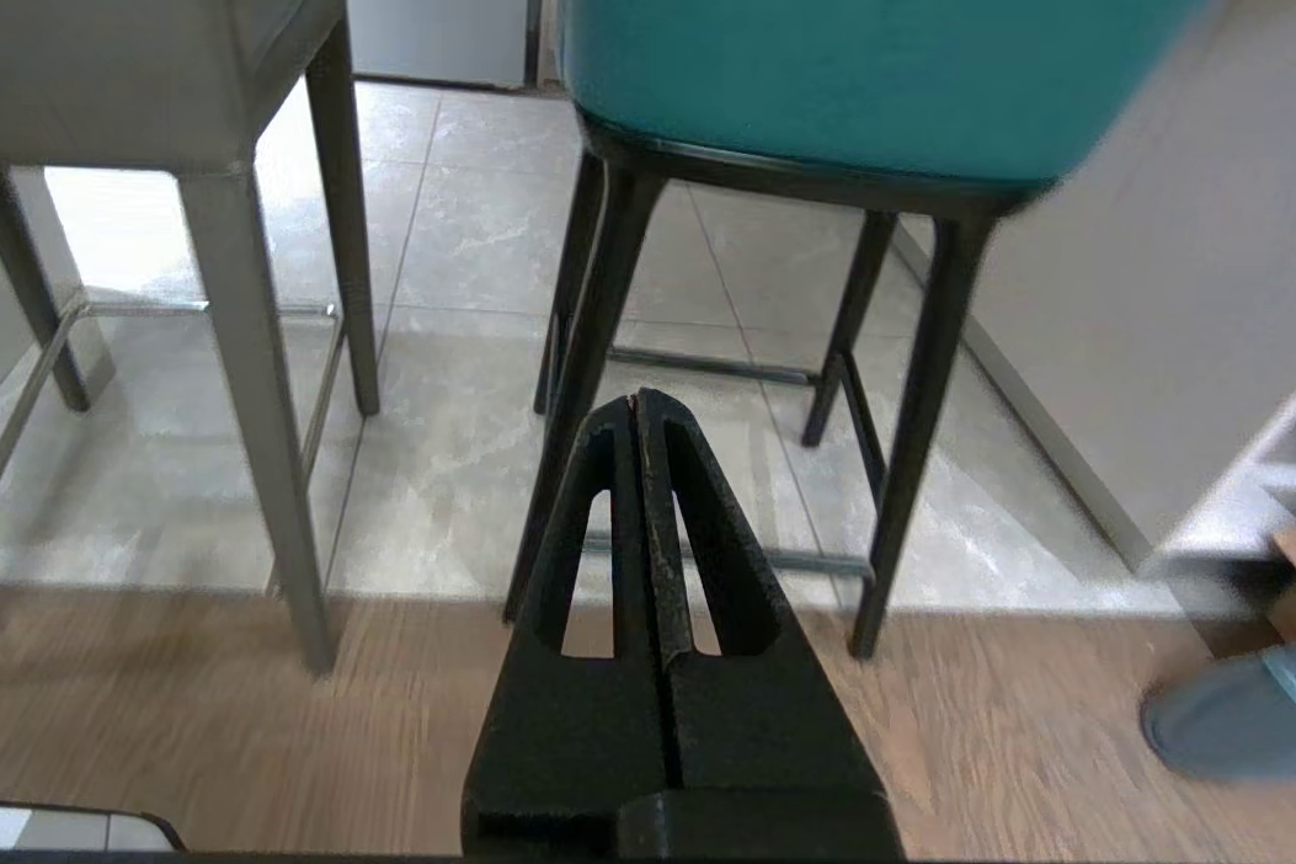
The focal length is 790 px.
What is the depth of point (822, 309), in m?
1.476
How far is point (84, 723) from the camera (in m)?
0.749
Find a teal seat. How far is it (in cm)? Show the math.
Position in the image: (936, 88)
Endpoints: (570, 91), (1131, 91)
Apparent size = 1131 − 570 = 561 px
Actual size ≈ 35.5 cm
Distance from the camera = focal length × actual size / apparent size = 790 × 35.5 / 561 = 50.0 cm
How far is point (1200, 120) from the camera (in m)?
0.880
